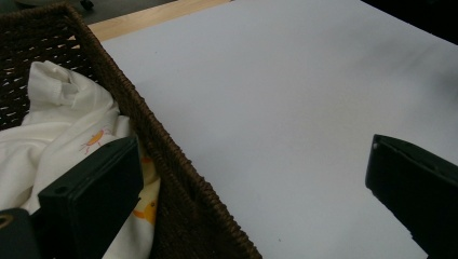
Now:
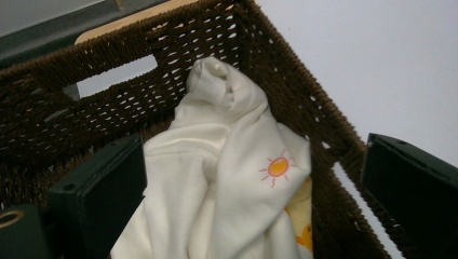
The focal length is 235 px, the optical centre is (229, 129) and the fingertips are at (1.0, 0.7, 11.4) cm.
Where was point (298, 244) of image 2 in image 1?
[137, 217]
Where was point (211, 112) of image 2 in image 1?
[58, 114]
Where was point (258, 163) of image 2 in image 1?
[81, 140]
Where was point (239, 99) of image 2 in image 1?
[80, 98]
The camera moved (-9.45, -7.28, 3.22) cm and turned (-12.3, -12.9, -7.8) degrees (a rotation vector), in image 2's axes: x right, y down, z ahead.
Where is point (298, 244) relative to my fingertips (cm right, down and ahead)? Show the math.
Same point in image 1: (137, 217)
Lens distortion: small
With the camera's turn undone = (137, 217) rotated by (12.3, 12.9, 7.8) degrees = (190, 151)
Shift in x = 190 - 298 = -108 px
Pixels from centre = 190 - 229 = -39 px
Depth = (focal length · move right - pixels from centre · move ahead) / shift = (235 · (-9.45) - (-39) · 3.22) / (-108) = (-2220.75 - (-125.58)) / (-108) = -2095.17 / (-108) = 19.4 cm
Right of the camera = (x - centre x) · depth / focal length = (298 - 229) · 19.4 / 235 = 5.7 cm
Down from the camera = (y - centre y) · depth / focal length = (244 - 129) · 19.4 / 235 = 9.5 cm
From the fingertips = (right, down, depth) - fingertips = (5.7, 9.5, 19.4) - (1.0, 0.7, 11.4) = (4.7, 8.8, 8.0) cm
Between the fingers? no
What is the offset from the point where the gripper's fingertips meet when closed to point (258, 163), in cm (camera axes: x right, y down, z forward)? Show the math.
Same point in image 1: (81, 140)
Lens distortion: small
With the camera's turn undone = (81, 140) rotated by (12.3, 12.9, 7.8) degrees = (148, 75)
Shift in x = 148 - 258 = -110 px
Pixels from centre = 148 - 229 = -81 px
Depth = (focal length · move right - pixels from centre · move ahead) / shift = (235 · (-9.45) - (-81) · 3.22) / (-110) = (-2220.75 - (-260.82)) / (-110) = -1959.93 / (-110) = 17.8 cm
Right of the camera = (x - centre x) · depth / focal length = (258 - 229) · 17.8 / 235 = 2.2 cm
Down from the camera = (y - centre y) · depth / focal length = (163 - 129) · 17.8 / 235 = 2.6 cm
From the fingertips = (right, down, depth) - fingertips = (2.2, 2.6, 17.8) - (1.0, 0.7, 11.4) = (1.2, 1.9, 6.4) cm
Between the fingers? no
